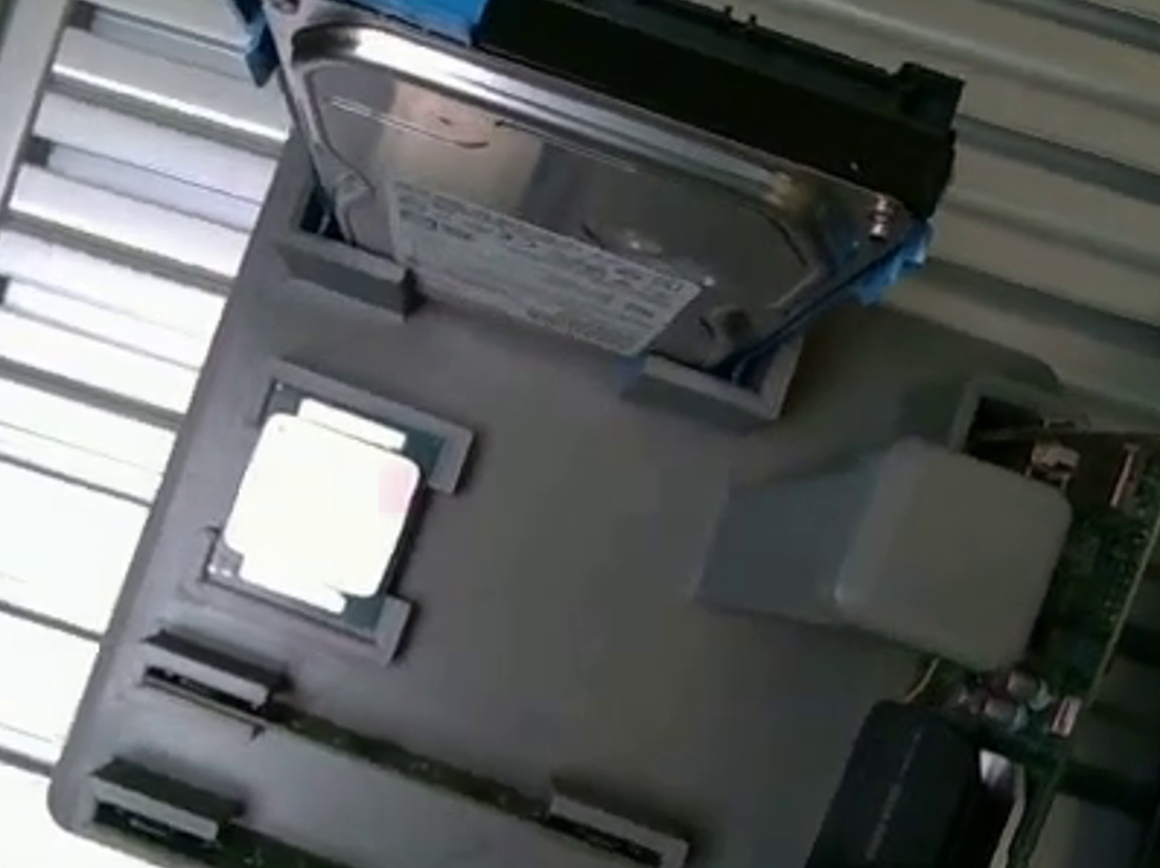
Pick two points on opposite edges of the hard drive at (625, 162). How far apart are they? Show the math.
Actual span ~ 11.0 cm
Edges: (240, 8), (898, 272)
Apparent span = sqrt((898 - 240)**2 + (272 - 8)**2) = 709 px
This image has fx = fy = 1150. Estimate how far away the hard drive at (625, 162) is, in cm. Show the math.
Depth = focal length * actual span / apparent span = 1150 * 11.0 / 709 = 17.8 cm
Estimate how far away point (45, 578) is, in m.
0.316
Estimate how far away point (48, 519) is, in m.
0.316
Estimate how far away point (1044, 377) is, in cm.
30.8
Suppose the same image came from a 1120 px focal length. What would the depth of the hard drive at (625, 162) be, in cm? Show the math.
Depth = focal length * actual span / apparent span = 1120 * 11.0 / 709 = 17.4 cm
